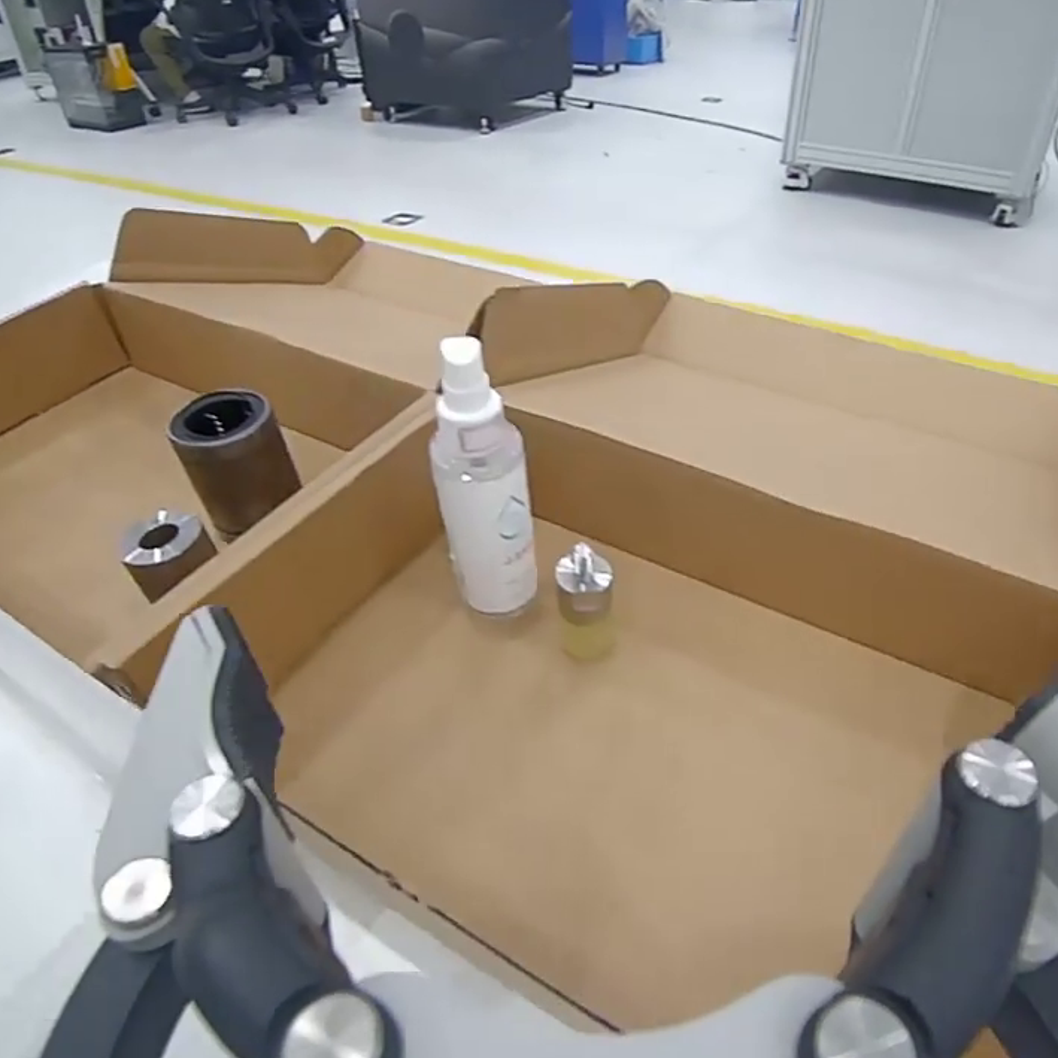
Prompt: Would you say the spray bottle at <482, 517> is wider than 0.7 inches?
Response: Yes

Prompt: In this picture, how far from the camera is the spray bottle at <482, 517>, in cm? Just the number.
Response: 31.3

